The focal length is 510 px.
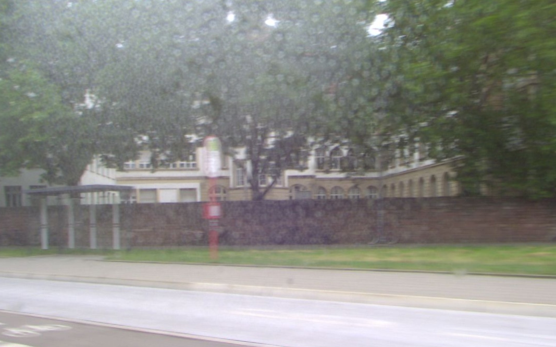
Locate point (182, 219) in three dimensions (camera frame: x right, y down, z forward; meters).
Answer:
(-5.21, 2.43, 27.62)

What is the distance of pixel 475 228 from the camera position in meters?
26.2

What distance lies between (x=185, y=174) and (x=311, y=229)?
113ft

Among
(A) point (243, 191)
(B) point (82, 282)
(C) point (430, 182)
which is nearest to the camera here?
(B) point (82, 282)

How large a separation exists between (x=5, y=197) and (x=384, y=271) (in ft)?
128

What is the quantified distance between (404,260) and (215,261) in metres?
5.33

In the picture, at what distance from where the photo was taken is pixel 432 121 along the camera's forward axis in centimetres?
2284

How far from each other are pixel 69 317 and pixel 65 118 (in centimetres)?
1860

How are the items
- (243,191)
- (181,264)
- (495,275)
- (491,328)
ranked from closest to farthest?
(491,328)
(495,275)
(181,264)
(243,191)

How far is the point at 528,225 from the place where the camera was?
85.8 ft

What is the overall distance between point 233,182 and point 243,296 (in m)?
47.2

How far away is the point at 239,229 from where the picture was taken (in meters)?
27.1

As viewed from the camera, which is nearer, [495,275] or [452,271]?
[495,275]

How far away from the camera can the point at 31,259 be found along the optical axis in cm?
1836

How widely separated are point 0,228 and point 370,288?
27.1 meters

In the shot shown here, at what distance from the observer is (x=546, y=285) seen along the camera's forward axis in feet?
30.9

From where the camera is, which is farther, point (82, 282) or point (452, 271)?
point (82, 282)

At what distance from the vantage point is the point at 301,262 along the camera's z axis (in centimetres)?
1403

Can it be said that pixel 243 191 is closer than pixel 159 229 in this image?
No

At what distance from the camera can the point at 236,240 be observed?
88.8 ft

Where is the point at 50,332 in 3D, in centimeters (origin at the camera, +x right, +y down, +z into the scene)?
(-341, 229, 744)

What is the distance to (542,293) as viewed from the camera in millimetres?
8597

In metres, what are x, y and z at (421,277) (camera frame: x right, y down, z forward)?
(3.10, 2.16, 10.93)
